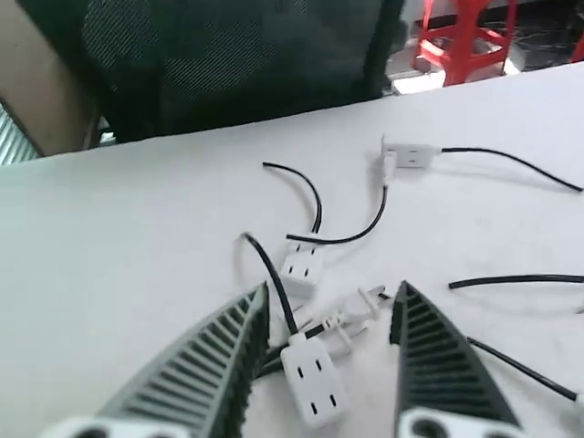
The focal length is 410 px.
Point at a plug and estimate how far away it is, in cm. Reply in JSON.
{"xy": [313, 378], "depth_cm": 25.6}
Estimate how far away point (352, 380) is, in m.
0.272
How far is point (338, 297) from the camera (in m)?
0.318
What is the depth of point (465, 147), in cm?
41.6
